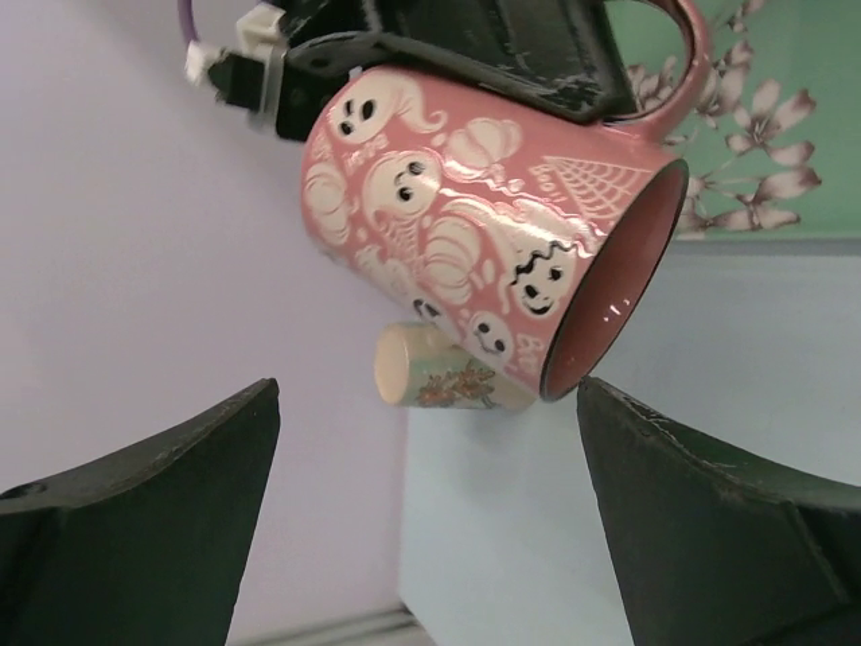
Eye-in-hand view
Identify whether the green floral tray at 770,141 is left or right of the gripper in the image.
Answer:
right
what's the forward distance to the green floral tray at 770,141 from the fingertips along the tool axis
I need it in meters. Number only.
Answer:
0.200
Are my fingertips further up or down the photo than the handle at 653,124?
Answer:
down
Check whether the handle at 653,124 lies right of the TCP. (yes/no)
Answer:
yes
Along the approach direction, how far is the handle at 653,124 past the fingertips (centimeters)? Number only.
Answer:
6.2
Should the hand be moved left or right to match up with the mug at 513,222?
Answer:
right
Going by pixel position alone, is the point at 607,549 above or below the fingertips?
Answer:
below
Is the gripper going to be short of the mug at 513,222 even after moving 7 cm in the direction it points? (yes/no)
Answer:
no
